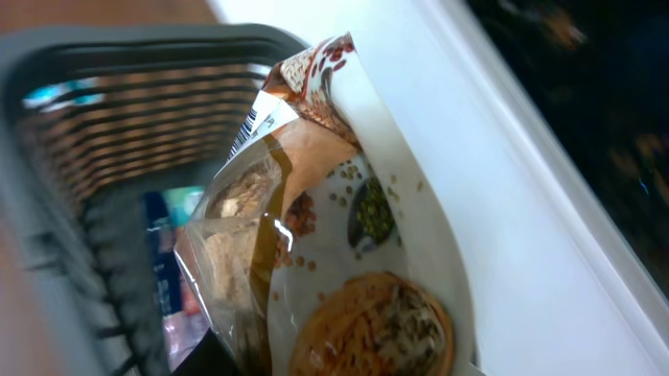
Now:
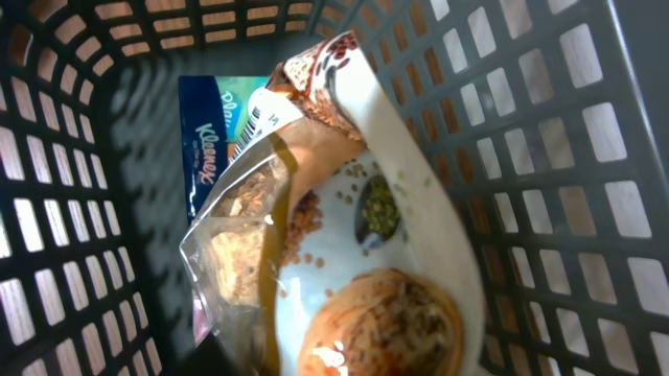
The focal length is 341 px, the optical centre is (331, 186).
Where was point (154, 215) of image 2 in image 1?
[123, 286]
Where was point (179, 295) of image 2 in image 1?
[147, 337]
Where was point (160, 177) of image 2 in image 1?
[127, 259]
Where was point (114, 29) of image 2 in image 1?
[101, 171]
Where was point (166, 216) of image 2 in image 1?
[133, 284]
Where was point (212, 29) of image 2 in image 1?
[160, 164]
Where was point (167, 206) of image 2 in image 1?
[133, 277]
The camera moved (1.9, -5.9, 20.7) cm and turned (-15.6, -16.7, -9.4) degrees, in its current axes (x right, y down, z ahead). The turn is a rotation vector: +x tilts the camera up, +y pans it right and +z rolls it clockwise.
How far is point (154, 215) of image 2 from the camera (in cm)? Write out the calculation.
Match in image 1: (123, 286)
Lens distortion: small
Corrected for the turn = (123, 286) rotated by (15.6, 16.7, 9.4) degrees = (241, 162)
Parallax in x = 241 - 154 = 87 px
Pixels from centre = 241 - 331 = -90 px
Depth = (focal length × move right - pixels from centre × move ahead) / parallax = (341 × 1.9 - (-90) × 20.7) / 87 = (647.9 - (-1863)) / 87 = 2510.9 / 87 = 28.9 cm
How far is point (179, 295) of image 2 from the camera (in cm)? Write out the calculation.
Match in image 1: (147, 337)
Lens distortion: small
Corrected for the turn = (147, 337) rotated by (15.6, 16.7, 9.4) degrees = (257, 207)
Parallax in y = 207 - 295 = -88 px
Pixels from centre = 207 - 186 = 21 px
Depth = (focal length × move down - pixels from centre × move ahead) / parallax = (341 × (-5.9) - 21 × 20.7) / (-88) = (-2011.9 - 434.7) / (-88) = -2446.6 / (-88) = 27.8 cm
